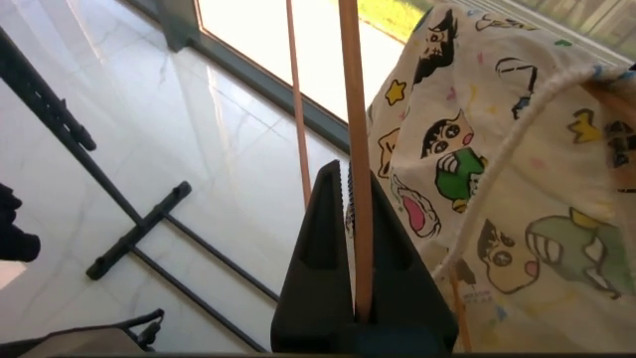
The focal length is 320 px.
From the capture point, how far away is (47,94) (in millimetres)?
544

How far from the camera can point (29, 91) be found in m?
0.524

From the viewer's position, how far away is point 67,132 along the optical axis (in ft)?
1.981

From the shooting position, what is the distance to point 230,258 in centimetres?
87.1
